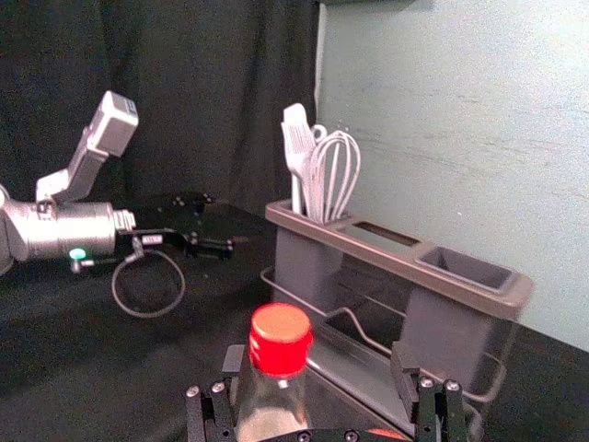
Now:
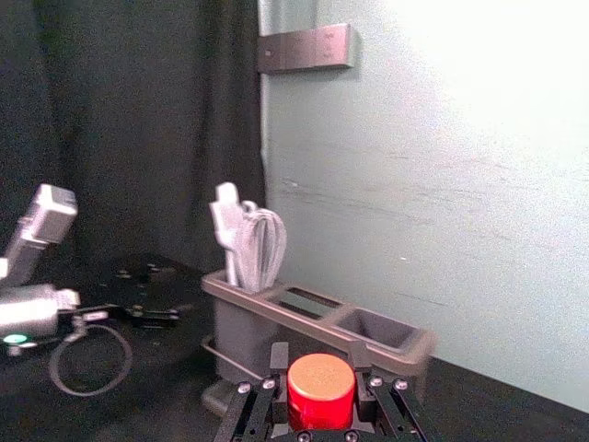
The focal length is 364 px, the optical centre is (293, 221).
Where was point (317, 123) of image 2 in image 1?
[378, 61]
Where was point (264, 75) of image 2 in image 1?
[322, 6]
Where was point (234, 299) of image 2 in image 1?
[300, 228]
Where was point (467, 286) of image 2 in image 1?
[529, 247]
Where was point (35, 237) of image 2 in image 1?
[98, 147]
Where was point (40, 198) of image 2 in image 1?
[103, 106]
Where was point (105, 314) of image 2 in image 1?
[161, 239]
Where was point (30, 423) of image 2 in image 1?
[92, 335]
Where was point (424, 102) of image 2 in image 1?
[507, 37]
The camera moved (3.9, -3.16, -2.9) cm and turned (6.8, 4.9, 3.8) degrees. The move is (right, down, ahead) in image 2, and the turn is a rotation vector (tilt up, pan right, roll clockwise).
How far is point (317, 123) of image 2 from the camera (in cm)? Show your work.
Match in image 1: (378, 61)
Lens distortion: small
Without the rotation = (378, 61) rotated by (-6.8, -4.9, -3.8) degrees = (334, 108)
Disparity in x = 334 - 317 = 17 px
Pixels from centre = 334 - 293 = 41 px
Depth = (focal length · move right - pixels from centre · move ahead) / disparity = (364 · 3.9 - 41 · (-2.9)) / 17 = (1419.6 - (-118.9)) / 17 = 1538.5 / 17 = 90.5 cm
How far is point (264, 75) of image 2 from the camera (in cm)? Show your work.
Match in image 1: (322, 6)
Lens distortion: small
Without the rotation = (322, 6) rotated by (-6.8, -4.9, -3.8) degrees = (278, 61)
Disparity in x = 278 - 264 = 14 px
Pixels from centre = 278 - 293 = -15 px
Depth = (focal length · move right - pixels from centre · move ahead) / disparity = (364 · 3.9 - (-15) · (-2.9)) / 14 = (1419.6 - 43.5) / 14 = 1376.1 / 14 = 98.3 cm
